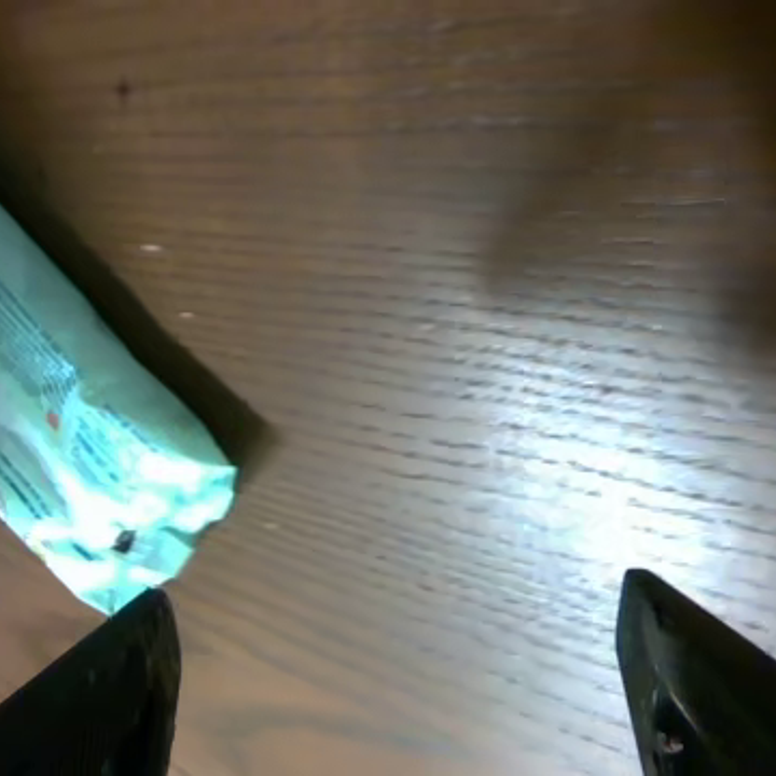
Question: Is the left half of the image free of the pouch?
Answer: no

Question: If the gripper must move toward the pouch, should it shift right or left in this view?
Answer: left

